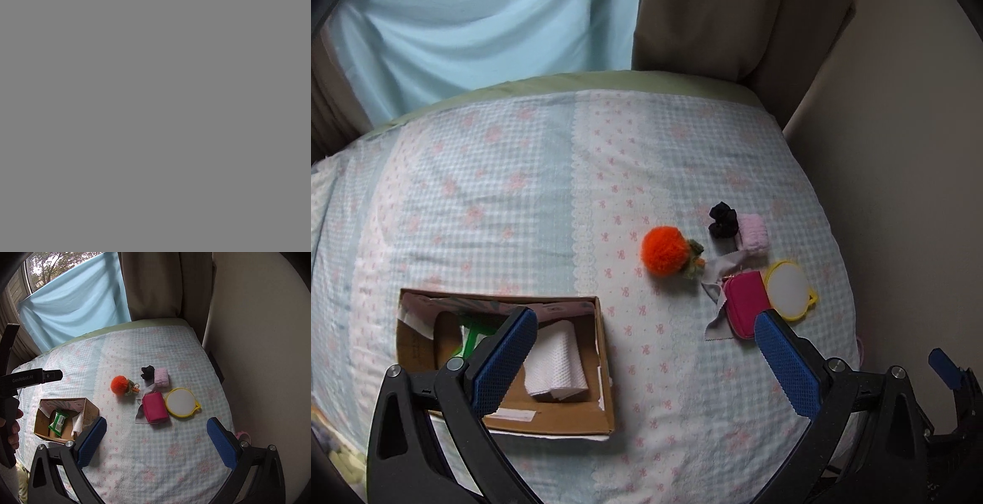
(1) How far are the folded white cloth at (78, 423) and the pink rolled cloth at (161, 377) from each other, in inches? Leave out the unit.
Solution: 14.2
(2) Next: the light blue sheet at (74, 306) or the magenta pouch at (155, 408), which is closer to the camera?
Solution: magenta pouch
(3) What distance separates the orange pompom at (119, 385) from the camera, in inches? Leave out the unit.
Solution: 16.4
